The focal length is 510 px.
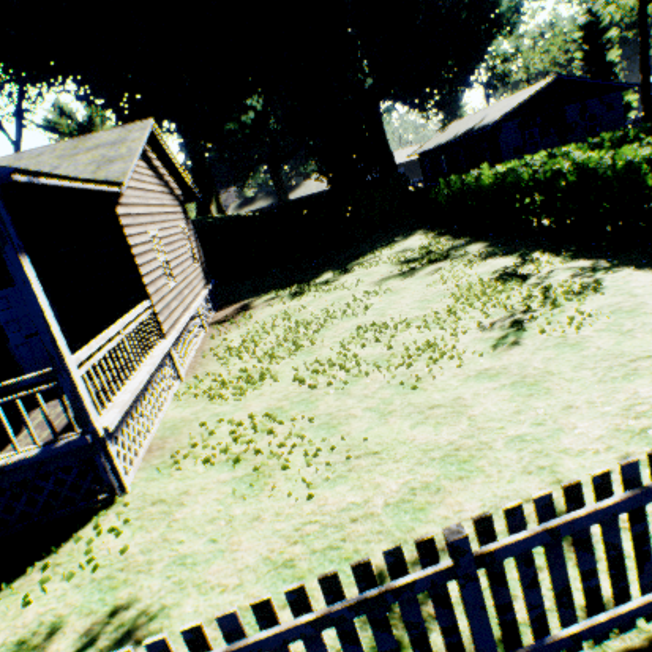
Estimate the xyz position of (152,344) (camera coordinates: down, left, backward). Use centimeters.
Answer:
(41, 370, -1119)

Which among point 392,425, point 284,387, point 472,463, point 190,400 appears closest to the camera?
point 472,463

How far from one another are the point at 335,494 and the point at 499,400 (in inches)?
103

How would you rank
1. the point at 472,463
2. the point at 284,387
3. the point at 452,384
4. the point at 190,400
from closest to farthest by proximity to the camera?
the point at 472,463, the point at 452,384, the point at 284,387, the point at 190,400

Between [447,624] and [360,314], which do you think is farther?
[360,314]

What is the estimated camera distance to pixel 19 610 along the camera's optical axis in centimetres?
574

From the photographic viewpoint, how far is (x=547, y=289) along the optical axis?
417 inches

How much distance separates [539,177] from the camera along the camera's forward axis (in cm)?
1534

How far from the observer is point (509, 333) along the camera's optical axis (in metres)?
9.00

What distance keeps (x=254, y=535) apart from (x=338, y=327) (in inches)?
299

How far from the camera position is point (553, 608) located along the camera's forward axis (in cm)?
367

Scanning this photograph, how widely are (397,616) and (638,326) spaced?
6.15 metres

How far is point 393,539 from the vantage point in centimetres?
491

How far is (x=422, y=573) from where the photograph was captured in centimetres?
292

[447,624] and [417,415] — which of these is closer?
[447,624]

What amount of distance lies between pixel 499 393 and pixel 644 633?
12.7 feet

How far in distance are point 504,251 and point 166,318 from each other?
10173 millimetres

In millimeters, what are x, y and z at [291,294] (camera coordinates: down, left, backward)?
(-1149, 1221, -18543)

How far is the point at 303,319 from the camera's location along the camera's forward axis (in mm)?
14697

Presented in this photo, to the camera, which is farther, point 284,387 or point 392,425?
point 284,387

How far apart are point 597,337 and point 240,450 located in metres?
5.85

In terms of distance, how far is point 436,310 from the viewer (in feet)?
38.6

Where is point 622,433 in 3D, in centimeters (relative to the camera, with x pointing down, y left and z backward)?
(117, -324, -531)
